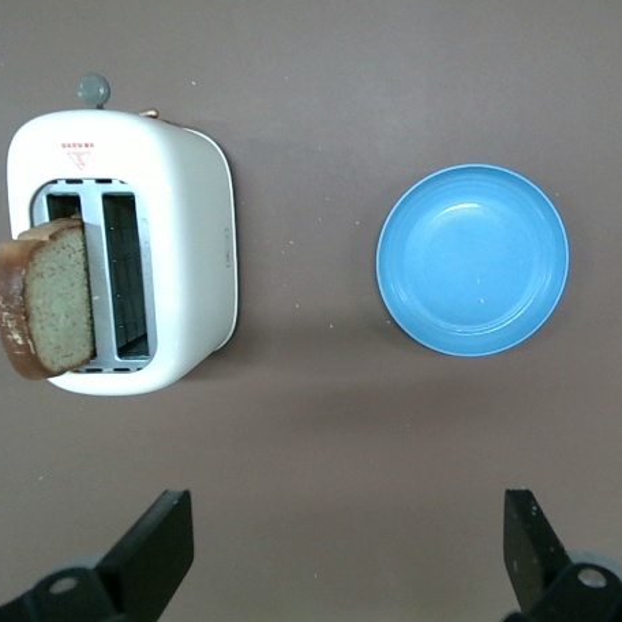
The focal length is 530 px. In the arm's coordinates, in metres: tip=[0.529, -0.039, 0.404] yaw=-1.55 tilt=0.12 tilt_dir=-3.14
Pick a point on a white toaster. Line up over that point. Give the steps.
White toaster: at (147, 184)
Spot straight below the gripper: (374, 278)
Error right in the picture ≈ -0.164 m
Error up in the picture ≈ 0.101 m
Picture right, in the arm's axes = (cos(yaw), sin(yaw)) = (cos(-1.55), sin(-1.55)) = (0.021, -1.000)
Picture up, in the arm's axes = (-sin(yaw), cos(yaw)) = (1.000, 0.021)
Move = error right × picture right + error up × picture up = -0.164 × (0.021, -1.000) + 0.101 × (1.000, 0.021) = (0.098, 0.166) m
New position = tip + move = (0.529, -0.039) + (0.098, 0.166) = (0.627, 0.127) m
Distance to move = √(0.098² + 0.166²) = 0.193 m
Already lined up (within 0.02 m)? 0.193 ≥ 0.02, so no
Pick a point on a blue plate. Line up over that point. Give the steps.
Blue plate: at (471, 254)
Spot straight below the gripper: (374, 278)
Error right in the picture ≈ 0.102 m
Error up in the picture ≈ 0.025 m
Picture right, in the arm's axes = (cos(yaw), sin(yaw)) = (cos(-1.55), sin(-1.55)) = (0.021, -1.000)
Picture up, in the arm's axes = (-sin(yaw), cos(yaw)) = (1.000, 0.021)
Move = error right × picture right + error up × picture up = 0.102 × (0.021, -1.000) + 0.025 × (1.000, 0.021) = (0.027, -0.101) m
New position = tip + move = (0.529, -0.039) + (0.027, -0.101) = (0.556, -0.140) m
Distance to move = √(0.027² + (-0.101)²) = 0.105 m
Already lined up (within 0.02 m)? 0.105 ≥ 0.02, so no
